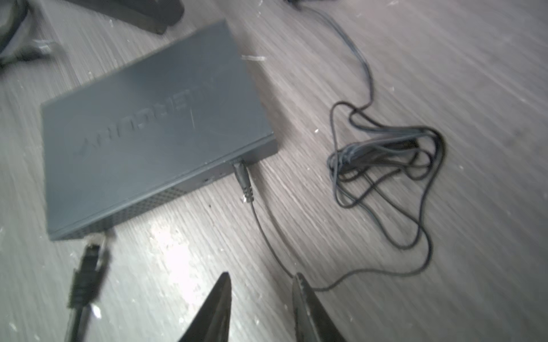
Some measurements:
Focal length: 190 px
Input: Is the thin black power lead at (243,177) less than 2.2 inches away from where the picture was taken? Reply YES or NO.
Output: NO.
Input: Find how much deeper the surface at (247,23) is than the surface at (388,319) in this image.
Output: Estimated 2.5 inches.
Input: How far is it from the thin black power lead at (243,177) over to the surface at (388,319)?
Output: approx 4.6 inches
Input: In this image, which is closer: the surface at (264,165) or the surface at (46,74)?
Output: The closer one is the surface at (264,165).
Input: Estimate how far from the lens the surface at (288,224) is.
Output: Maybe 5.1 inches.
